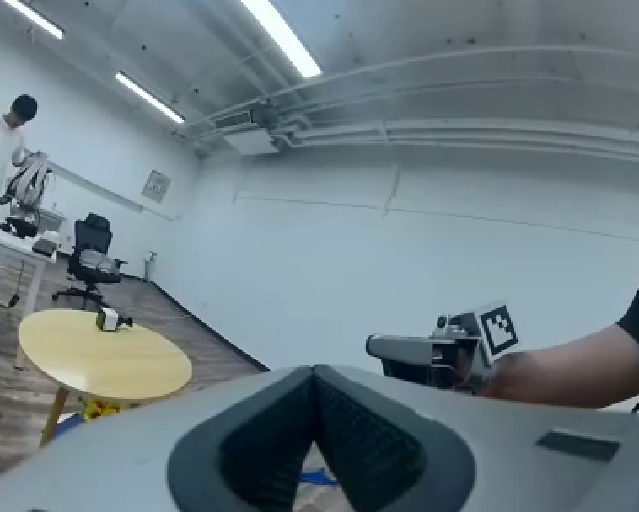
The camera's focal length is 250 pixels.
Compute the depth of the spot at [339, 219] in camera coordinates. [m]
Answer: ~3.09 meters
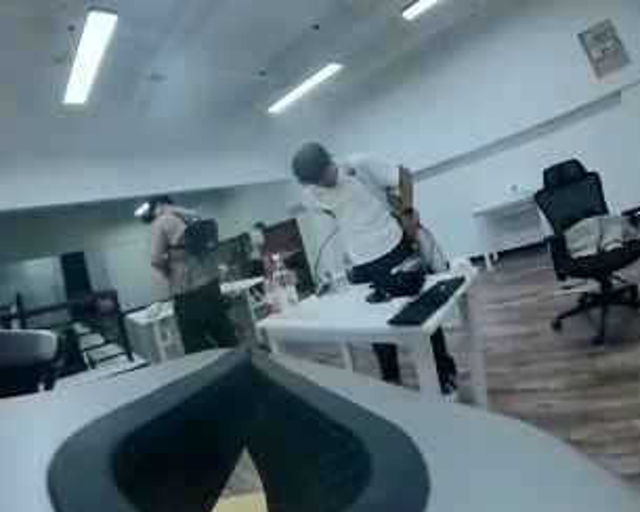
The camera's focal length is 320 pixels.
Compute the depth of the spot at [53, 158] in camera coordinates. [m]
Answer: ~3.02 meters
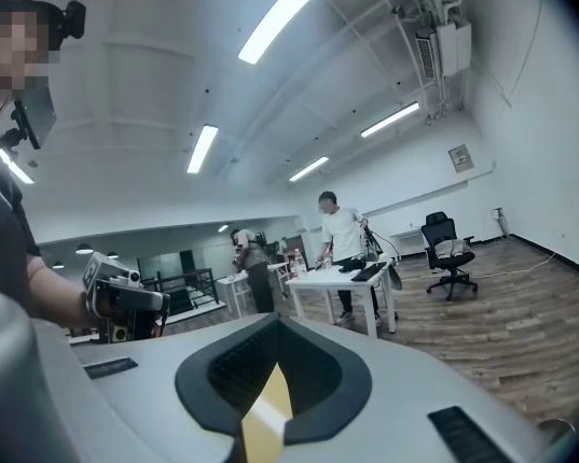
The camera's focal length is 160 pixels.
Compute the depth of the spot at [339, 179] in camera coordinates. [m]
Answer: ~5.22 meters
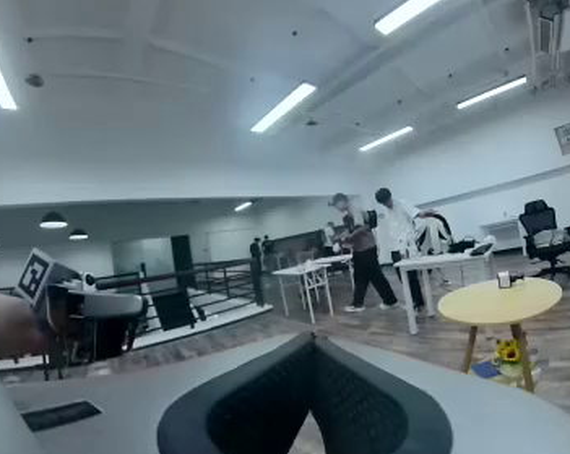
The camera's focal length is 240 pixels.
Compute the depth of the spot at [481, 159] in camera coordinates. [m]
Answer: ~4.39 meters
